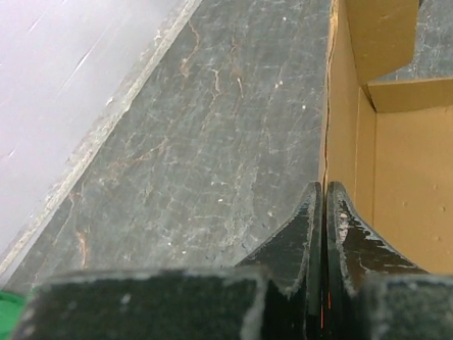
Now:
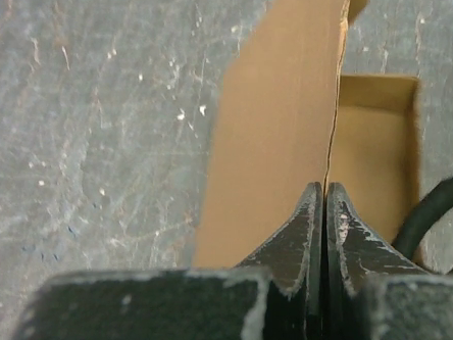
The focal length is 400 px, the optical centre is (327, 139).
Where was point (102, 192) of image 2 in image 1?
[270, 214]
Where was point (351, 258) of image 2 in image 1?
on the gripper
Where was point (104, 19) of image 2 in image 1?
[272, 52]
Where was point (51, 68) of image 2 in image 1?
[228, 97]
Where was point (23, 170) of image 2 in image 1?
[207, 187]
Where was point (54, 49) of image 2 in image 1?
[231, 79]
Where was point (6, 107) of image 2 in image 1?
[194, 130]
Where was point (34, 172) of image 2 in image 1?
[214, 189]
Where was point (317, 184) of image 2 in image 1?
on the gripper
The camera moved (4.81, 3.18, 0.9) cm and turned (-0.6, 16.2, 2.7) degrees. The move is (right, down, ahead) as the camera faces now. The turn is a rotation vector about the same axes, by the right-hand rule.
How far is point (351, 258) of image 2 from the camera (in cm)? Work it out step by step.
Same point in image 1: it moves with the camera, so can't triangulate
Depth: about 8.1 cm
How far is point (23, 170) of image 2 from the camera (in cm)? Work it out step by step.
Same point in image 1: (207, 187)
Lens distortion: too large to triangulate
Depth: about 42.2 cm
